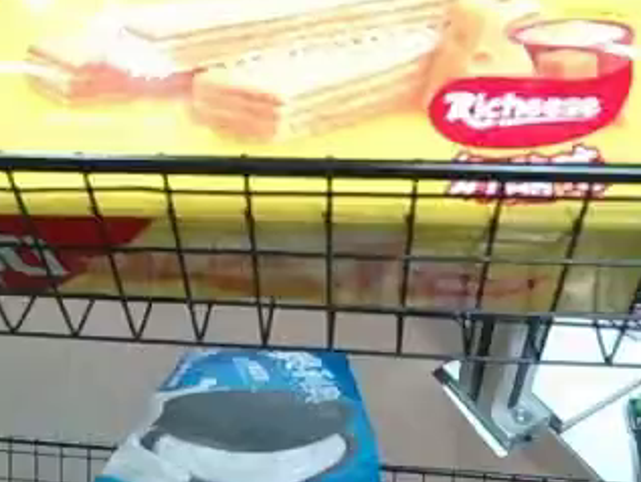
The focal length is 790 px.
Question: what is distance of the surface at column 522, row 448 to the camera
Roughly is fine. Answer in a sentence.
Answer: The depth of the surface at column 522, row 448 is 54 centimeters.

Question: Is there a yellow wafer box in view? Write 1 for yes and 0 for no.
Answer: 1

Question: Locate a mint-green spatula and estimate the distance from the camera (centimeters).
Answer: This photo doesn't show any mint-green spatula.

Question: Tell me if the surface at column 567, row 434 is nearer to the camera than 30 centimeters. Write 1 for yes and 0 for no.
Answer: 0

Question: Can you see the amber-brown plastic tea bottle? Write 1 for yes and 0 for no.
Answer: 0

